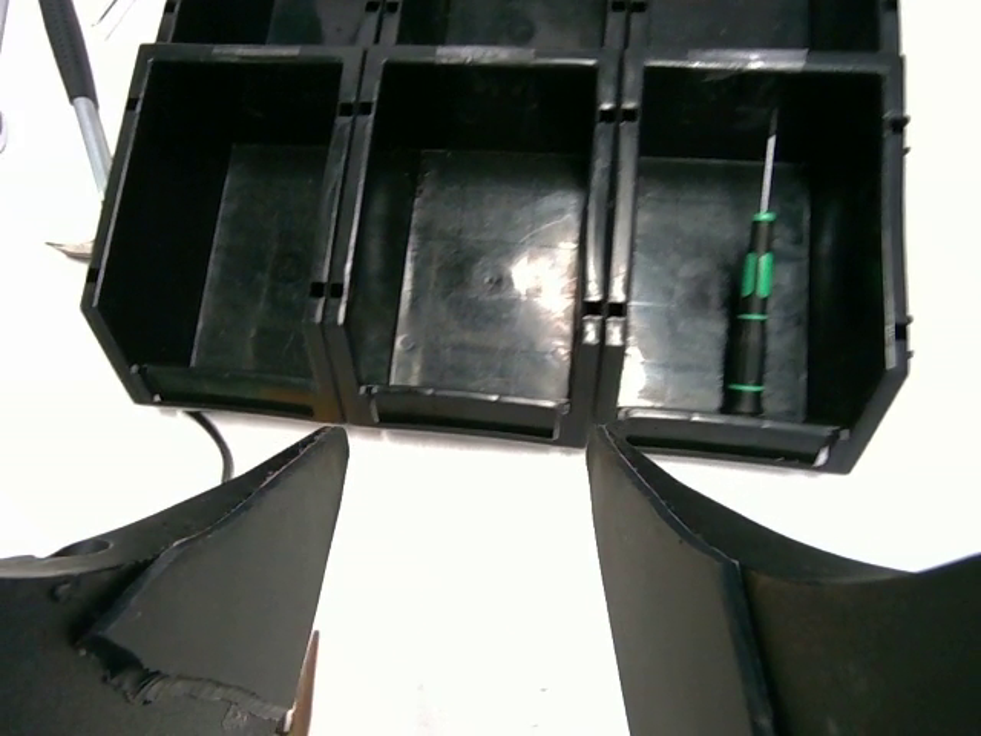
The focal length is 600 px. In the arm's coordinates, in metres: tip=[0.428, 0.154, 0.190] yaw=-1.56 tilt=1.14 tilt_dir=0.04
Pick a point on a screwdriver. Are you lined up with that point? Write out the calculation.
Screwdriver: at (747, 333)
Spot straight below the gripper: (505, 490)
Offset right in the picture ~ 0.122 m
Offset up in the picture ~ 0.074 m
Picture right, in the arm's axes = (cos(yaw), sin(yaw)) = (cos(-1.56), sin(-1.56)) = (0.011, -1.000)
Picture up, in the arm's axes = (-sin(yaw), cos(yaw)) = (1.000, 0.011)
Move = offset right * picture right + offset up * picture up = 0.122 * (0.011, -1.000) + 0.074 * (1.000, 0.011) = (0.075, -0.121) m
New position = tip + move = (0.428, 0.154) + (0.075, -0.121) = (0.503, 0.033) m
Distance to move = sqrt(0.075**2 + (-0.121)**2) = 0.142 m
Lined up (within 0.02 m)? 0.142 >= 0.02, so no
